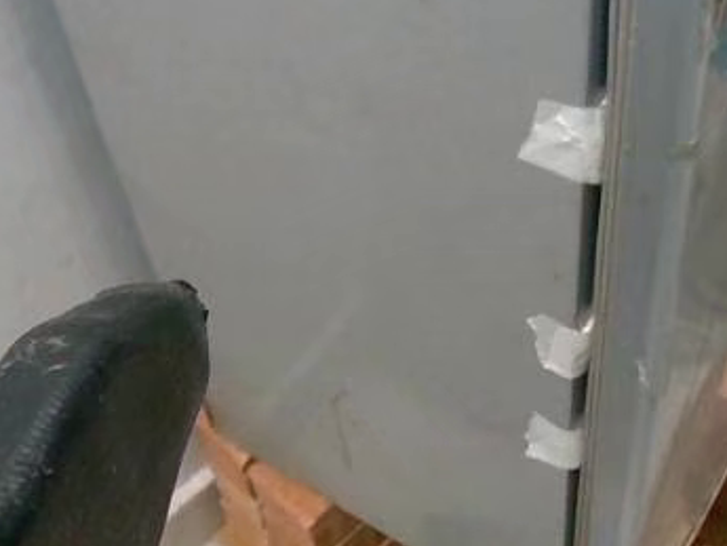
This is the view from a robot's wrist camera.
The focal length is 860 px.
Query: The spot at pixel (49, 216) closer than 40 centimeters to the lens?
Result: No.
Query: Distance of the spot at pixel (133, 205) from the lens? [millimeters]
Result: About 666 millimeters.
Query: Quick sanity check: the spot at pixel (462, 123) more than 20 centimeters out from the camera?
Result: Yes.
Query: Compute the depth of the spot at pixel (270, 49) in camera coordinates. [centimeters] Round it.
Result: About 45 centimeters.
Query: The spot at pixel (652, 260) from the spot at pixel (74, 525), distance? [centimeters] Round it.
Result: About 34 centimeters.
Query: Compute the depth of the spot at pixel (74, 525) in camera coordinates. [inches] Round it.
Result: About 3 inches.
